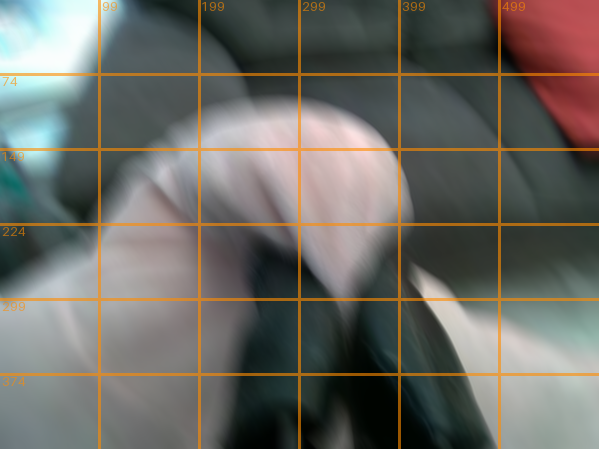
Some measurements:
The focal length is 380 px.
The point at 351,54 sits 915 millimetres from the camera.
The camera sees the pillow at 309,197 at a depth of 70 millimetres.
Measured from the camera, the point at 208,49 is 766 millimetres away.
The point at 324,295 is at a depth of 64 millimetres.
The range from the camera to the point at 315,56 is 893 millimetres.
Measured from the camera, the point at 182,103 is 504 millimetres away.
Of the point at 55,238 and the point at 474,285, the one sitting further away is the point at 474,285.
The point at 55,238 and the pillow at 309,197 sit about 533 millimetres from each other.
